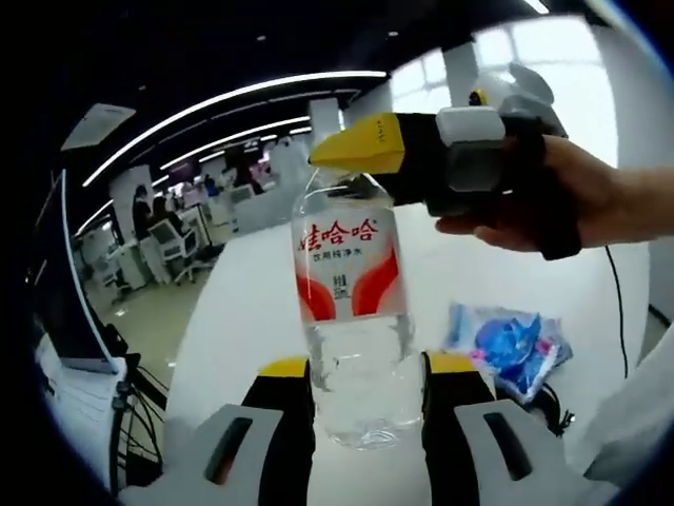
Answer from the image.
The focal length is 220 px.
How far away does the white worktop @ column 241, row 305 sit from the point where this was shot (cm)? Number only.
47.7
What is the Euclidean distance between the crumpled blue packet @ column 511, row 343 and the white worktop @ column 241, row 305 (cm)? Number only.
55.0
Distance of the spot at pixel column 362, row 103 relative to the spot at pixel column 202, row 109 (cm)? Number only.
390.2
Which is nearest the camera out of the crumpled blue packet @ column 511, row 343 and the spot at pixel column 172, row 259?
crumpled blue packet @ column 511, row 343
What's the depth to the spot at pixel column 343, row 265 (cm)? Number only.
9.2
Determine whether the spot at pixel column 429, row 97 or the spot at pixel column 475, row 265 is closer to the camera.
spot at pixel column 475, row 265
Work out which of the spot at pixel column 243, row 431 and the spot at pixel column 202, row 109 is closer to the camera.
spot at pixel column 243, row 431
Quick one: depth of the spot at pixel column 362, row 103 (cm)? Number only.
480.4
